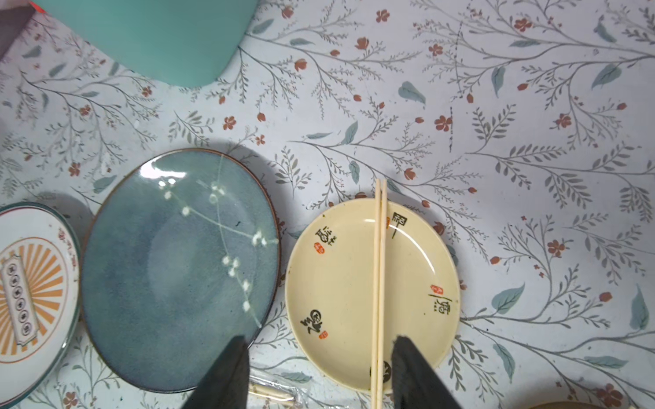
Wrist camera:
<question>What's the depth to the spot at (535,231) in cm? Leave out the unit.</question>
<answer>27.3</answer>
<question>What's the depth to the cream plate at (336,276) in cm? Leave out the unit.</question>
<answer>28.7</answer>
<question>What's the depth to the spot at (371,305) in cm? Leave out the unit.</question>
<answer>27.8</answer>
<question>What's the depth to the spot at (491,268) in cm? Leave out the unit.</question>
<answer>27.2</answer>
